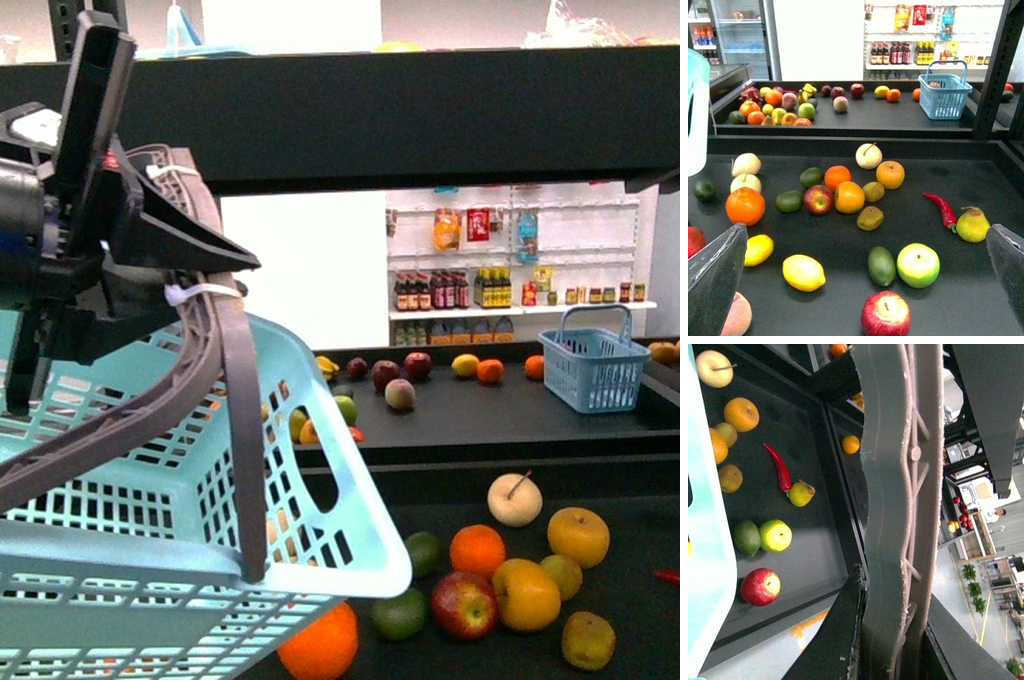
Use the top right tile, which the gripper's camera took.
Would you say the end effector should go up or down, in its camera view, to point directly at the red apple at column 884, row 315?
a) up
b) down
b
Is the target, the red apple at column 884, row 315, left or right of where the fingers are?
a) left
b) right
b
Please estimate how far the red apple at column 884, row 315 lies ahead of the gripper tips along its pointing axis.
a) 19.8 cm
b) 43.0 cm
a
